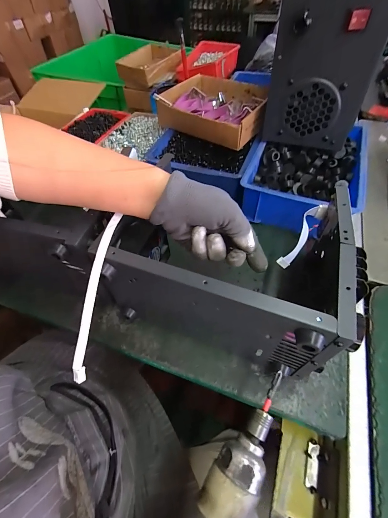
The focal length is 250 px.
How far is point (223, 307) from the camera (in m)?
0.265
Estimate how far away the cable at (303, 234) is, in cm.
34.3
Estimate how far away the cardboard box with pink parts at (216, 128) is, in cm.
55.6
